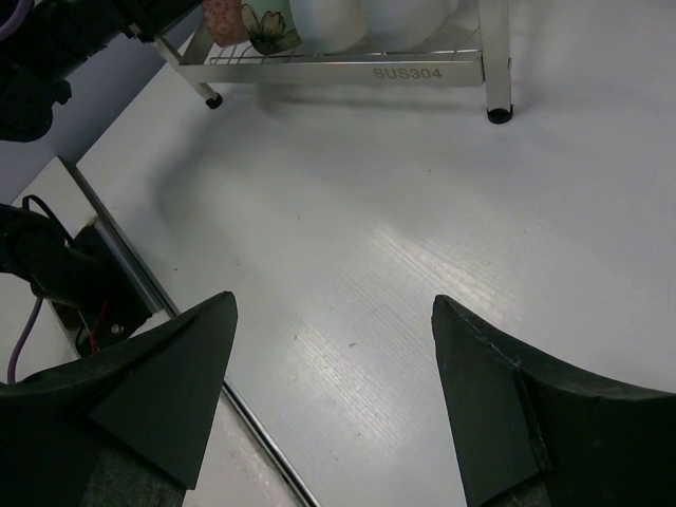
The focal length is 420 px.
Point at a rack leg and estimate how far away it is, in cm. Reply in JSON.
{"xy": [499, 79], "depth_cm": 35.0}
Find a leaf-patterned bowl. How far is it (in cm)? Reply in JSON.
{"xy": [268, 21], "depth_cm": 41.3}
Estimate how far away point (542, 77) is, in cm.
39.2
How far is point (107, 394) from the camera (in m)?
0.072
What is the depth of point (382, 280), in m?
0.379
